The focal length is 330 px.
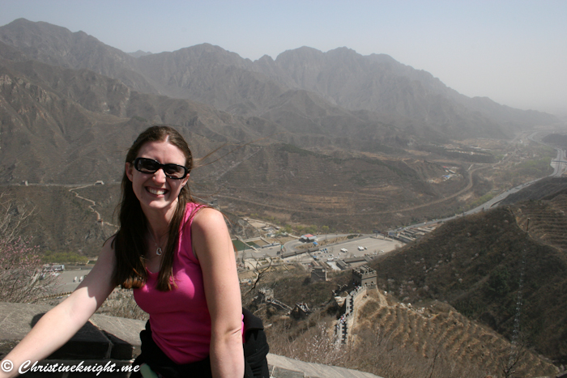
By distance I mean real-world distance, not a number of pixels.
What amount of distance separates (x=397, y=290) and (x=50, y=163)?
55.9m

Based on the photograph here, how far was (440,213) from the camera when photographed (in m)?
56.0

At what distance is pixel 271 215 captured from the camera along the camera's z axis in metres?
52.3

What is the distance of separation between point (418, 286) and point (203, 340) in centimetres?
2141

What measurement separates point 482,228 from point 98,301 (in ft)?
89.1

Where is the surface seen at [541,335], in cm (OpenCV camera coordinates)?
(1075, 611, 1382)

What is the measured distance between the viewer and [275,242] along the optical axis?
4134 centimetres

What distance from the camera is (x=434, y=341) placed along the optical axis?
12.1 m

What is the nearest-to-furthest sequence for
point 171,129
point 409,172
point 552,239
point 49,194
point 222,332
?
point 222,332 < point 171,129 < point 552,239 < point 49,194 < point 409,172

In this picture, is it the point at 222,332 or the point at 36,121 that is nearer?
the point at 222,332

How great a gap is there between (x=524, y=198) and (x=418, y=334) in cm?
4920

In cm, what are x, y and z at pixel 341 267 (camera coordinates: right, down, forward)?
(567, 770, 3250)

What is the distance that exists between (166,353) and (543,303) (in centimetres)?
1935

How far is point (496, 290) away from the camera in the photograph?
1789 cm

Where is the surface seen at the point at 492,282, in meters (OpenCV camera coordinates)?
(11.66, 5.25, 18.55)

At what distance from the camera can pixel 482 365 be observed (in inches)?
443

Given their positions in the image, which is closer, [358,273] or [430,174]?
[358,273]

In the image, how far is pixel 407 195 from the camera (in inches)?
2456

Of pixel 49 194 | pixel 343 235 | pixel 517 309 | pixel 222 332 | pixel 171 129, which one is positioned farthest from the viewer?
pixel 343 235

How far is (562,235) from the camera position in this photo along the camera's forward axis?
2147 cm

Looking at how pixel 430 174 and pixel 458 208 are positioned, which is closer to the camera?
pixel 458 208

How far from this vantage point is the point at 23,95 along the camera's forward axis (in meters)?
66.5

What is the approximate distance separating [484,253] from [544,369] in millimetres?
10749
